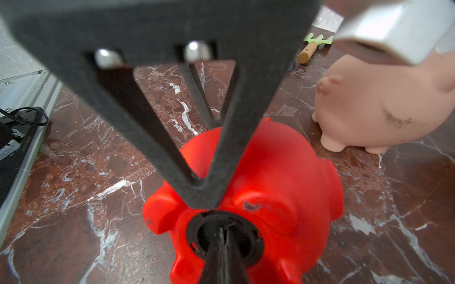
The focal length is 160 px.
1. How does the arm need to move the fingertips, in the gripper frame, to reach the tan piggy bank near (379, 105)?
14.4 cm right, then 5.1 cm up, then 8.5 cm forward
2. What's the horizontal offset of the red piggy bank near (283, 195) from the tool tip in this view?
2.7 cm right
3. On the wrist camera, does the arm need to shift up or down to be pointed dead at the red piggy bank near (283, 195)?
Up
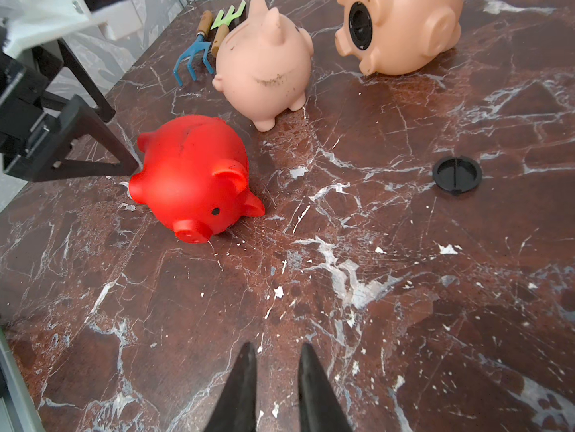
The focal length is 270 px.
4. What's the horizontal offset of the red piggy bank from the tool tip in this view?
7.2 cm left
